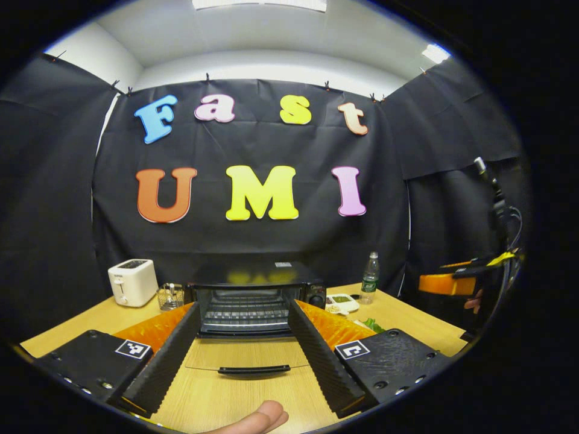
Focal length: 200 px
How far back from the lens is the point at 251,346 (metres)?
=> 0.365
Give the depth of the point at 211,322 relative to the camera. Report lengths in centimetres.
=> 40.2
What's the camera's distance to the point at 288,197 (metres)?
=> 0.904
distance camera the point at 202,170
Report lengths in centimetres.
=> 80.3
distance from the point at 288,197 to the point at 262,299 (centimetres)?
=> 53.6
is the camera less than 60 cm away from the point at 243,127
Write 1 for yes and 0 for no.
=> 0
